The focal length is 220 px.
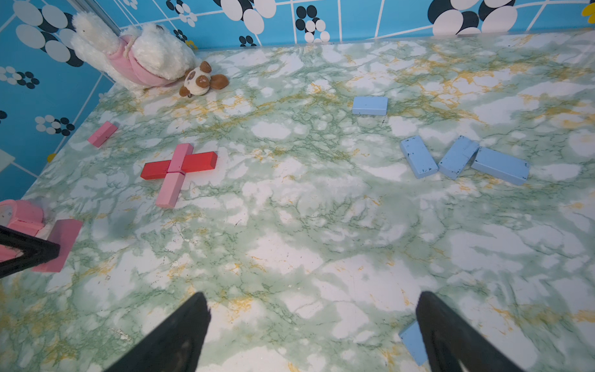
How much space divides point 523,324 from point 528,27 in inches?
20.69

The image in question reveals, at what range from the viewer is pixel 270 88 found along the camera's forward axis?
48.2cm

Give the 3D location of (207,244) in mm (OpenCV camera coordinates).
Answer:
(-139, 84, 350)

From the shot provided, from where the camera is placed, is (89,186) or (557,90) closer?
(557,90)

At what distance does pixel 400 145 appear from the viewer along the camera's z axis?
1.120 feet

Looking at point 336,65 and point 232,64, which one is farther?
point 232,64

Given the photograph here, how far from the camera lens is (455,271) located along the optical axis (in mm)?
258

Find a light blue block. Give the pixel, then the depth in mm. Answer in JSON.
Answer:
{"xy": [413, 342], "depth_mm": 233}

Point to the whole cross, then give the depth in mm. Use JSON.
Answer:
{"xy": [177, 168], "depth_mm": 420}

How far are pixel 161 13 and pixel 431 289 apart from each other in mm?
847

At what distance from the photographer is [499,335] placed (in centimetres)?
22.5

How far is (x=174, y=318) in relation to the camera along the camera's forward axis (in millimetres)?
86

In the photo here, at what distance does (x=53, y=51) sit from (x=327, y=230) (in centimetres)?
84.7

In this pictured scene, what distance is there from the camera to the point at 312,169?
1.194ft

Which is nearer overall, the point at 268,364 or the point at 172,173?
the point at 268,364

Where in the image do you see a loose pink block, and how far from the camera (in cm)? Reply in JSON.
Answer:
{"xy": [102, 134], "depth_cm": 51.4}

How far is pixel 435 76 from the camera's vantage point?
393 mm

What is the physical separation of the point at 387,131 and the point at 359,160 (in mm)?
71

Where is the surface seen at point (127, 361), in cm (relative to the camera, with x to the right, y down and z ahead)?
(-5.0, 4.8, 6.7)

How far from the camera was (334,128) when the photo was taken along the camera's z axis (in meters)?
0.392
